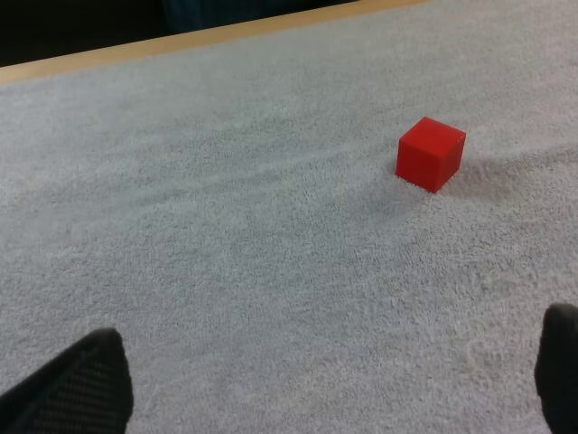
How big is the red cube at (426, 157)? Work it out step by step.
Real span ≈ 5.2 cm
Edge pixels: (416, 183), (441, 123)
Apparent span = √((441 - 416)² + (183 - 123)²) = 65 px
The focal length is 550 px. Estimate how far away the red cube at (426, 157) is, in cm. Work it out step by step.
Distance = focal length × real span / apparent span = 550 × 5.2 / 65 = 44.0 cm
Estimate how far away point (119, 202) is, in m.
0.470
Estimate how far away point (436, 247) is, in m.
0.414
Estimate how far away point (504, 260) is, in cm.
40.2
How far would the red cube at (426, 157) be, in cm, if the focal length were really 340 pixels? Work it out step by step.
Distance = focal length × real span / apparent span = 340 × 5.2 / 65 = 27.2 cm
